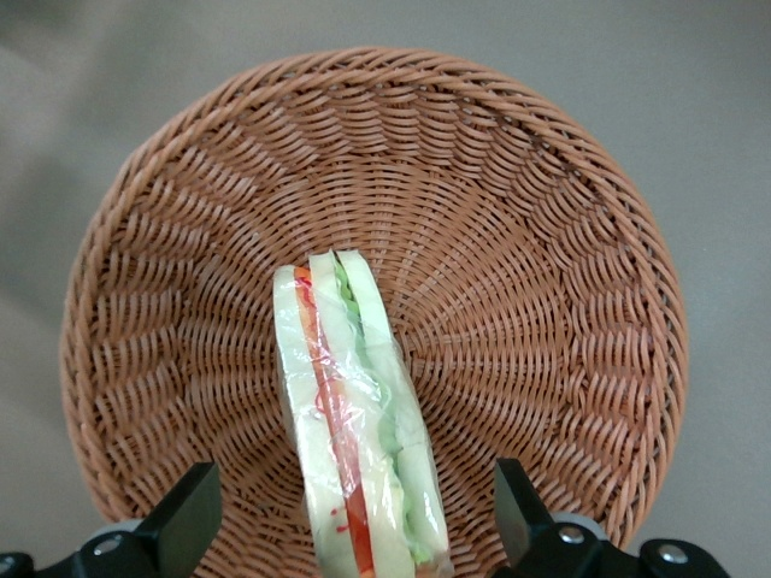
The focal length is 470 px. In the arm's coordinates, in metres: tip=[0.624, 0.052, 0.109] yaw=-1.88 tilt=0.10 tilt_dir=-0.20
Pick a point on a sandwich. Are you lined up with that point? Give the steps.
Sandwich: pixel (355, 422)
Where the gripper would land: (356, 435)
Gap right in the picture ≈ 0.000 m
Gap up in the picture ≈ 0.003 m
Picture right, in the arm's axes = (cos(yaw), sin(yaw)) = (cos(-1.88), sin(-1.88)) = (-0.304, -0.953)
Picture up, in the arm's axes = (-sin(yaw), cos(yaw)) = (0.953, -0.304)
Move = gap right × picture right + gap up × picture up = 0.000 × (-0.304, -0.953) + 0.003 × (0.953, -0.304) = (0.003, -0.001) m
Target = tip + move = (0.624, 0.052) + (0.003, -0.001) = (0.627, 0.051) m
Length of the move = √(0.003² + (-0.001)²) = 0.003 m
Lined up (within 0.02 m)? 0.003 < 0.02, so yes
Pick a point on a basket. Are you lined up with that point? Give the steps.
Basket: pixel (530, 241)
Where the gripper would land: (356, 435)
Gap right in the picture ≈ 0.090 m
Gap up in the picture ≈ 0.075 m
Picture right, in the arm's axes = (cos(yaw), sin(yaw)) = (cos(-1.88), sin(-1.88)) = (-0.304, -0.953)
Picture up, in the arm's axes = (-sin(yaw), cos(yaw)) = (0.953, -0.304)
Move = gap right × picture right + gap up × picture up = 0.090 × (-0.304, -0.953) + 0.075 × (0.953, -0.304) = (0.044, -0.109) m
Target = tip + move = (0.624, 0.052) + (0.044, -0.109) = (0.668, -0.057) m
Length of the move = √(0.044² + (-0.109)²) = 0.118 m
Lined up (within 0.02 m)? 0.118 ≥ 0.02, so no
